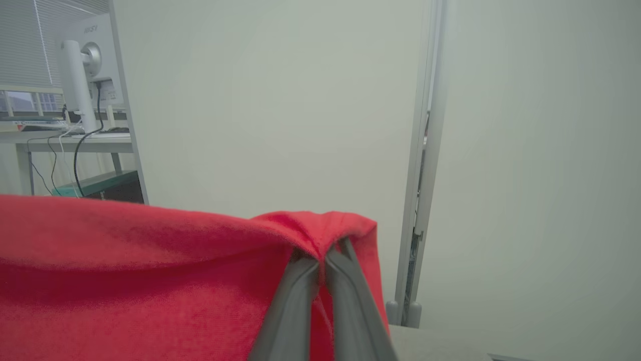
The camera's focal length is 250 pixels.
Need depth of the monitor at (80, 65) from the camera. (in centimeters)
The camera is 96.8 cm from the monitor at (80, 65).
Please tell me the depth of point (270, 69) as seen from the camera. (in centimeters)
It's 70.8 cm away.
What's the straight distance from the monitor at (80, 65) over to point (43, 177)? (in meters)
Estimated: 1.852 m.
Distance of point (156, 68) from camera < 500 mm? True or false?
false
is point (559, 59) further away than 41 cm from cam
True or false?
true
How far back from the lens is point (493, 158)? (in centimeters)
Somewhere near 63.2 cm.
